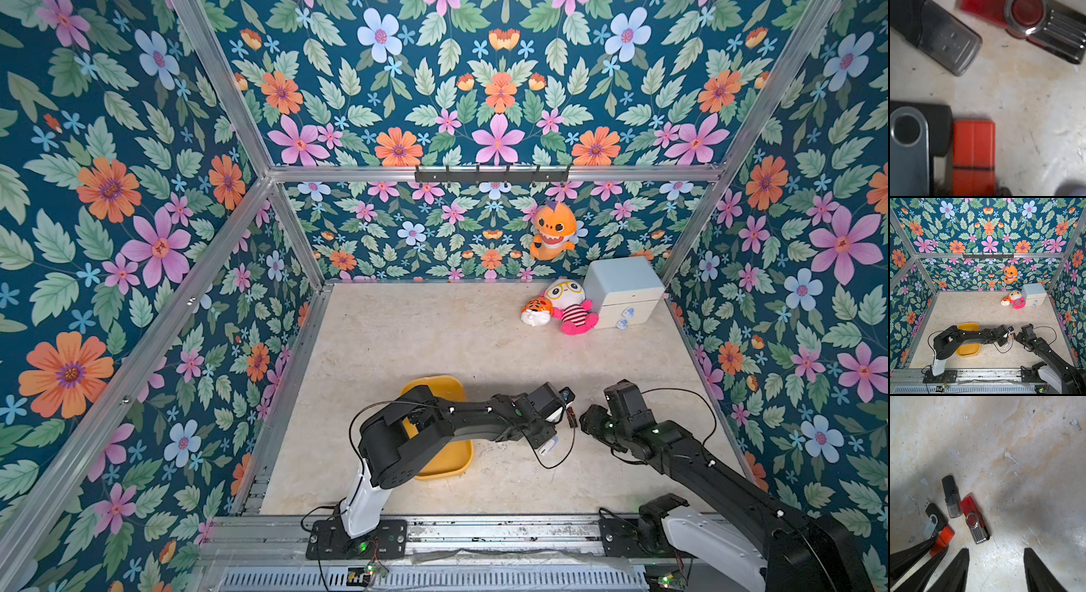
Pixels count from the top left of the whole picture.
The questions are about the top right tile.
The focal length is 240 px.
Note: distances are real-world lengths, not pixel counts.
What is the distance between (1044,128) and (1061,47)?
0.100 ft

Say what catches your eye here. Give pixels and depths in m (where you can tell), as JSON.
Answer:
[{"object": "silver clip", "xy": [901, 128]}, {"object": "orange flash drive", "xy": [974, 145]}, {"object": "red drive", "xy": [1026, 13], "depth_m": 0.087}, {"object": "capped black drive", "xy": [920, 21], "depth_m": 0.093}]

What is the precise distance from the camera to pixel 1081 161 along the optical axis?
0.317 ft

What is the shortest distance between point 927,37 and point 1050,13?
0.163ft

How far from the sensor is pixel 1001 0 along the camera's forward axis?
0.092m

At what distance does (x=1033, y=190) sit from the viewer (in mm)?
96

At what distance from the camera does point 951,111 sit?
9.4 cm

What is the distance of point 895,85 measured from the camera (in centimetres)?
9.8

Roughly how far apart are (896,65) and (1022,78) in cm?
5.3

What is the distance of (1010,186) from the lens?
0.312ft

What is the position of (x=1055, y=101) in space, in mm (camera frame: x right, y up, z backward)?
(26, -1, -96)

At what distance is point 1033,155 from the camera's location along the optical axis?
9.6cm

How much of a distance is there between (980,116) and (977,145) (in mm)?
11

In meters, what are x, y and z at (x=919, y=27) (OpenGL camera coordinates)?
(-0.028, 0.027, -0.093)

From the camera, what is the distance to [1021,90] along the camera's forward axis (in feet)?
0.315
